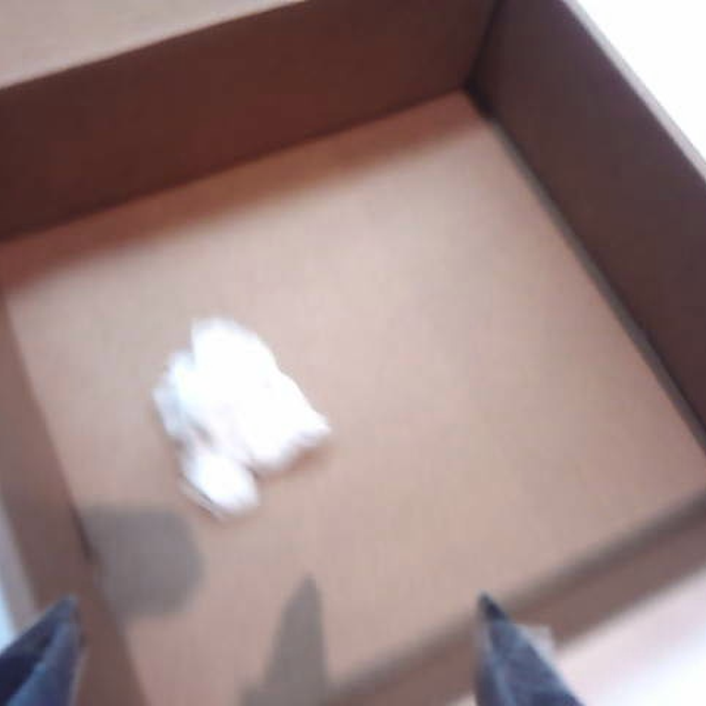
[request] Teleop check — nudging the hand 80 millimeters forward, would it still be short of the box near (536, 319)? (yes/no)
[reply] yes
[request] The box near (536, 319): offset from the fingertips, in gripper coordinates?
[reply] Move the gripper 3 inches to the right, 1 inch down and 6 inches forward.
